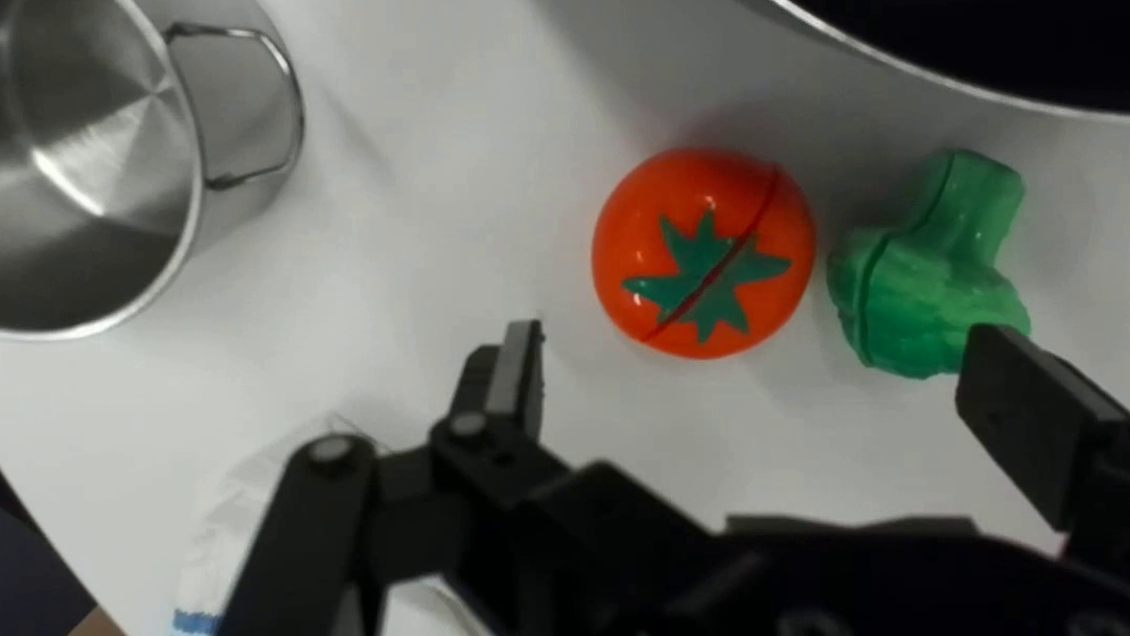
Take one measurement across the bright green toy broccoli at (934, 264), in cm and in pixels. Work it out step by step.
Real size ≈ 4.1 cm
Edges: (828, 270), (995, 262)
Size in the image = √((995 − 828)² + (270 − 262)²) = 167 px
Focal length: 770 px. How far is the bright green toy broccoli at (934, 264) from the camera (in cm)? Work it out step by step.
Distance from the camera = focal length × real size ÷ size in the image = 770 × 4.1 ÷ 167 = 18.9 cm
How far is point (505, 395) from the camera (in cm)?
12.6
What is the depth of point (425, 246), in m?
0.242
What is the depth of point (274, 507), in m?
0.097
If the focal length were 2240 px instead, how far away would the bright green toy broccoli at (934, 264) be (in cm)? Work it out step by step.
Distance from the camera = focal length × real size ÷ size in the image = 2240 × 4.1 ÷ 167 = 55.0 cm
